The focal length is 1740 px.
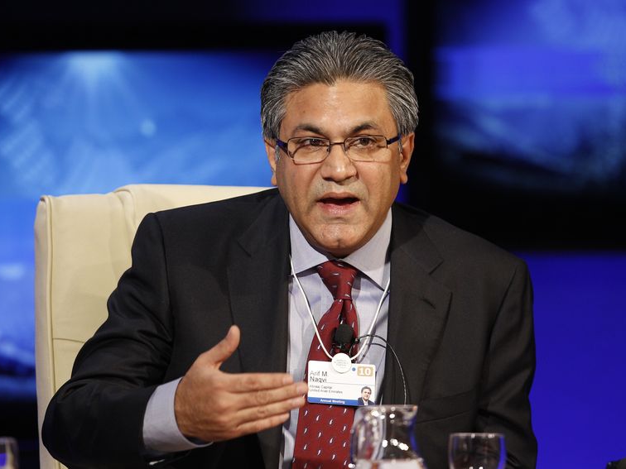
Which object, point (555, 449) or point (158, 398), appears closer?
point (158, 398)

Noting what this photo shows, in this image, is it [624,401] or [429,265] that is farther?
[624,401]

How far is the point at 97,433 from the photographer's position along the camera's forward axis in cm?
375

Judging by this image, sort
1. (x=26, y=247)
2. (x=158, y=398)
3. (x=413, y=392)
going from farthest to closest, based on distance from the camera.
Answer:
(x=26, y=247) → (x=413, y=392) → (x=158, y=398)

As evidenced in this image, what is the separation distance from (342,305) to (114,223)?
2.38 ft

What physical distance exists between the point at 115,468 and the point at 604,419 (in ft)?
15.0

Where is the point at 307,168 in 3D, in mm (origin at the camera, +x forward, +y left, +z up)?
(4281, 13, 163)

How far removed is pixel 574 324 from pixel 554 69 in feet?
3.88

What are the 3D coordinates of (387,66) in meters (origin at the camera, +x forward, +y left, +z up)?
(4.42, -0.19, 0.43)

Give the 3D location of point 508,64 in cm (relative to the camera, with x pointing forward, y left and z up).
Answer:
(791, -89, 78)

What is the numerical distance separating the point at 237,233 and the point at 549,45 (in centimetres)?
359

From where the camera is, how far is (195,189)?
4.98 metres

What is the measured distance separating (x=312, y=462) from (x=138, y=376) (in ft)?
1.56

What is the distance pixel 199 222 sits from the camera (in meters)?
4.64

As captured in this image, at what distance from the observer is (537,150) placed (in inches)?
311

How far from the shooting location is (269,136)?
4.60 metres

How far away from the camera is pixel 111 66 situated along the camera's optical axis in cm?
776

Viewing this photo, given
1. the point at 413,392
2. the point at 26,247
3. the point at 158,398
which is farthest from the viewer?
the point at 26,247

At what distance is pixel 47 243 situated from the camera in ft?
14.5

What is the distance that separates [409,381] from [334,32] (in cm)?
99

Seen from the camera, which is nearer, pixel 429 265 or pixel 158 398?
pixel 158 398

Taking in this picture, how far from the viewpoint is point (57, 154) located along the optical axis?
25.3 ft

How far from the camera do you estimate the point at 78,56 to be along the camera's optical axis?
771 centimetres
